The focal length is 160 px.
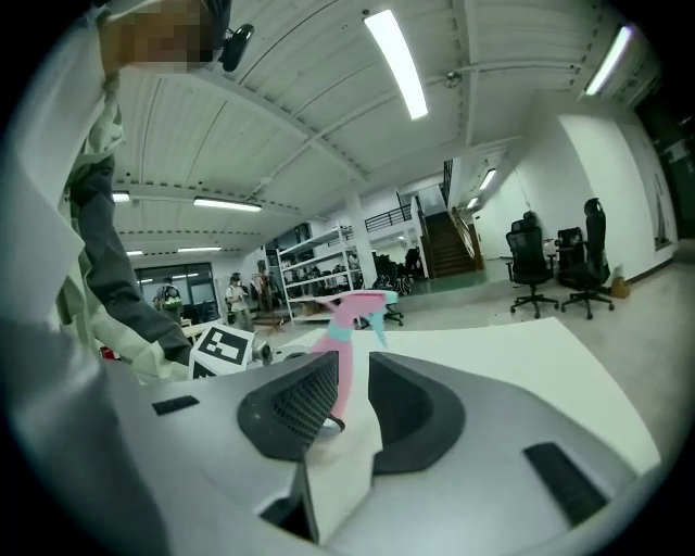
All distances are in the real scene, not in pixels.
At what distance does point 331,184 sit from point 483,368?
360.4 cm

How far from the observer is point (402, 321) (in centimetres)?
278.3

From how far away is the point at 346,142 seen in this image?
2.08 metres

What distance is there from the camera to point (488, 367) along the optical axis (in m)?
0.22

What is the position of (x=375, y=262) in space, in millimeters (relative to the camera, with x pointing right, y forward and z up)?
(487, 3324, 217)

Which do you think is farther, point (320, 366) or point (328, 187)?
point (328, 187)

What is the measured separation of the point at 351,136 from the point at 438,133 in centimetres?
146.8

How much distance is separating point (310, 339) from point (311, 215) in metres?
3.66

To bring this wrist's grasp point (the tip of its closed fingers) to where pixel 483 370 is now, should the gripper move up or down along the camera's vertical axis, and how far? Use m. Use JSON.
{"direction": "down", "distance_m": 0.122}

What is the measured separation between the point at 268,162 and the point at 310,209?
5.748 feet

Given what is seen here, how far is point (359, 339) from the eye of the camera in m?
0.50

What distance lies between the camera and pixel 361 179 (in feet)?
9.78

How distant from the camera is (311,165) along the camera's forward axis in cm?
240.1

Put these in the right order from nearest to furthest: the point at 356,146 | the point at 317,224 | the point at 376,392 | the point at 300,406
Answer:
the point at 300,406 < the point at 376,392 < the point at 356,146 < the point at 317,224

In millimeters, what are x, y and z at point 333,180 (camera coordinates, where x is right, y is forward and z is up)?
(-351, 3036, 1851)

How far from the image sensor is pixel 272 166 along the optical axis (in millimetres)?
2150

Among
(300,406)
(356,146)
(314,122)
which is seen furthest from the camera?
(356,146)

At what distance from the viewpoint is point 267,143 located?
5.515 ft

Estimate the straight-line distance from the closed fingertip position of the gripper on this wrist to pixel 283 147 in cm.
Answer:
265.1

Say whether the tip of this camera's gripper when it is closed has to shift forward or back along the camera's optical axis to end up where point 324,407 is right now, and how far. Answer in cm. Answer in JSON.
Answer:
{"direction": "back", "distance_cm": 2.3}

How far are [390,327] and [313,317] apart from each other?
6.169 ft

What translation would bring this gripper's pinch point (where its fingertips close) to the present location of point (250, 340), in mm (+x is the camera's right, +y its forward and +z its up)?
(-149, 113, -51)

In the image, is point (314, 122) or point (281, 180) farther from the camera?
point (281, 180)

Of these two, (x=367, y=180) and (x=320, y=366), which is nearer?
(x=320, y=366)

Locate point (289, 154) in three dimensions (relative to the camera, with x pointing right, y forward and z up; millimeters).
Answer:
(-911, 2024, 1738)

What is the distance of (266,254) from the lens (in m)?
4.58

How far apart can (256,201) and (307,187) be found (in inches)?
42.12
